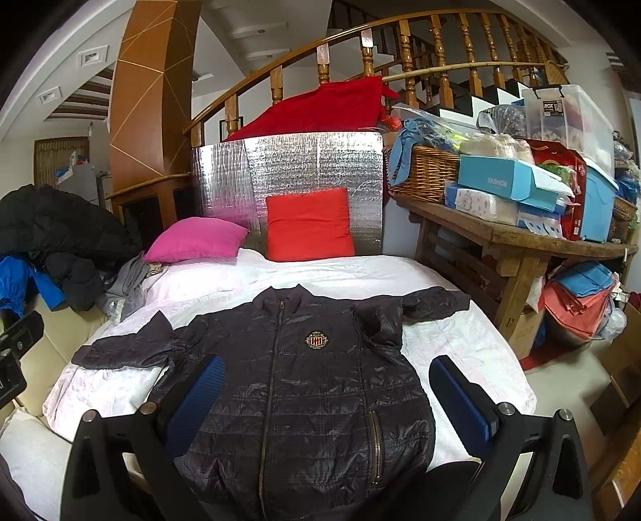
Distance from camera to the surface at 229,307: does it exceed 29 centimeters? Answer yes or no.
yes

The surface at 141,360 or the surface at 477,312, farther from camera? Reply in plain English.
The surface at 477,312 is further.

depth from camera for the surface at 440,242
(Unit: cm) No need to be exact. Reply in plain English.
Around 118 centimeters.

In this picture, how far from the camera is the surface at 321,230 in cm? No need to be exact. Reply in plain English.
It's roughly 110 centimeters from the lens.

What's the range from the camera to the surface at 243,372 in cm? No need to be exact. Reply in plain English.
Around 44 centimeters.

Report the point-to-point distance between the surface at 477,312 and the surface at 141,360. (Unit: cm) No need to be exact. Reply in plain English.
The distance is about 89 centimeters.

Camera-to-surface at 345,256 range in cm? No need to be exact. Reply in plain English.
Approximately 108 centimeters.

